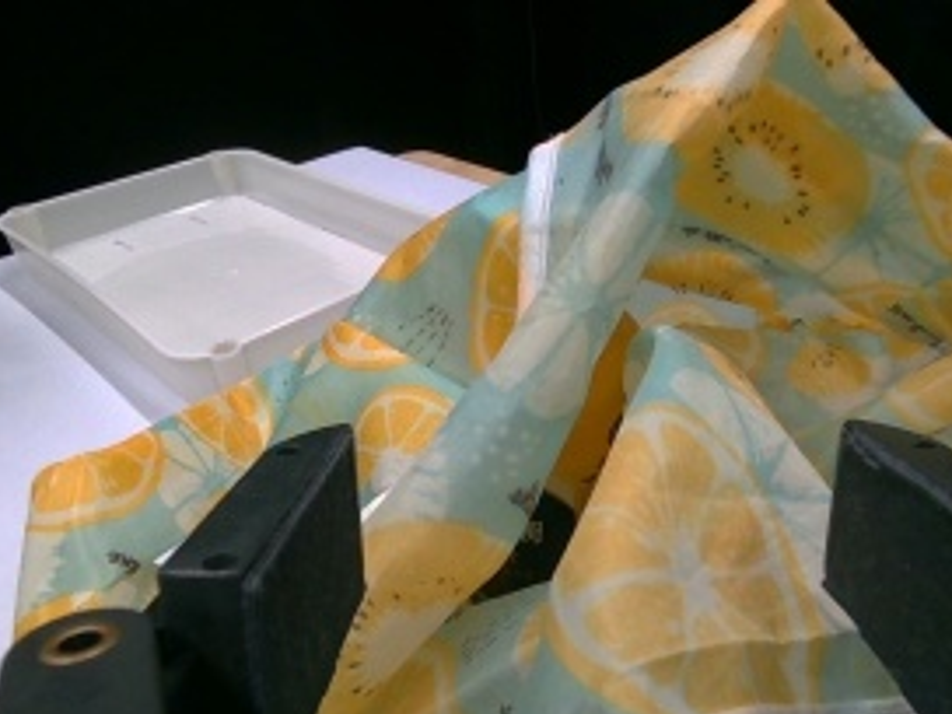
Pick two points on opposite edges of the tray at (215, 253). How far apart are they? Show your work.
True span ~ 22.6 cm
Opposite edges: (82, 310), (426, 213)
Span in the image = sqrt((426 - 82)**2 + (310 - 213)**2) = 357 px
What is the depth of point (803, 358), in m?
0.187
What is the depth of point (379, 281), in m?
0.182
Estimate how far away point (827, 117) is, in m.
0.153
